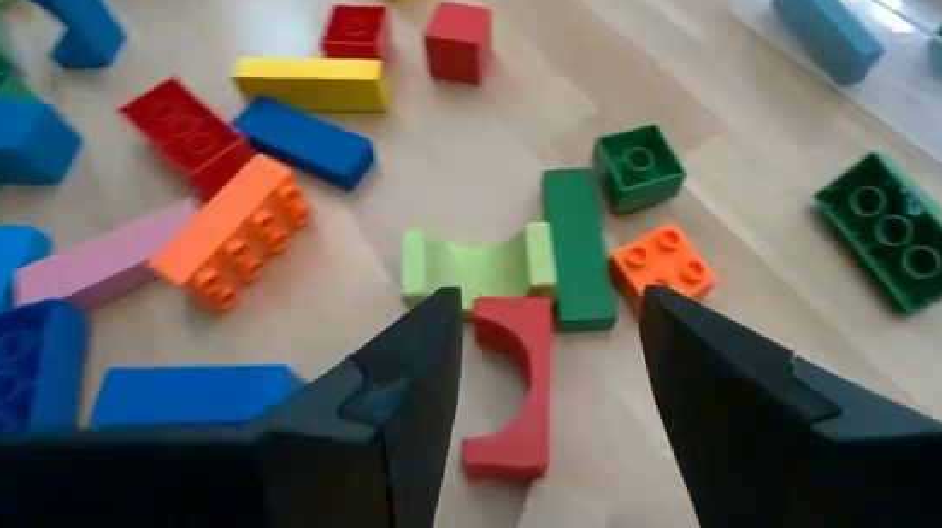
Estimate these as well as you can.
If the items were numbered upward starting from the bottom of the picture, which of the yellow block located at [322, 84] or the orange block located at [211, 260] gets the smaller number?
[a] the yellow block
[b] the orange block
b
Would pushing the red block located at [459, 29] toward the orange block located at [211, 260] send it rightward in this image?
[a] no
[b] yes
a
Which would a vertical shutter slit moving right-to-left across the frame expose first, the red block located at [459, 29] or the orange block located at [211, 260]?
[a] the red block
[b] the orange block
a
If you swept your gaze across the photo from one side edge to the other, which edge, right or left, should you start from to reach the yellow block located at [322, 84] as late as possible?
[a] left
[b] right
b
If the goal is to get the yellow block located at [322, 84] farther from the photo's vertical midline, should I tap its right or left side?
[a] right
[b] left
a
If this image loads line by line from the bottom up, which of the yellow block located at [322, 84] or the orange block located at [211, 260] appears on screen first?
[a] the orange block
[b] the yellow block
a
